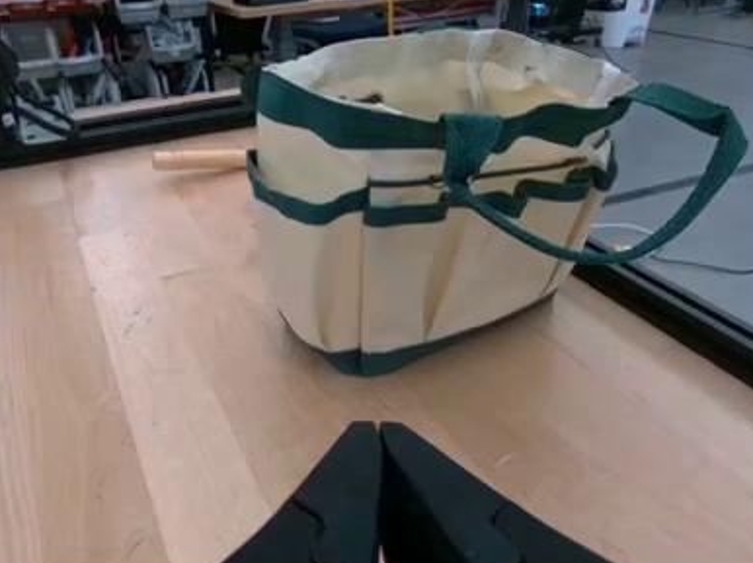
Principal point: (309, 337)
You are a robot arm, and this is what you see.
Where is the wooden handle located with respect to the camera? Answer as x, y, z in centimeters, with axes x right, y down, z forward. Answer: (-12.4, -17.3, 60.4)
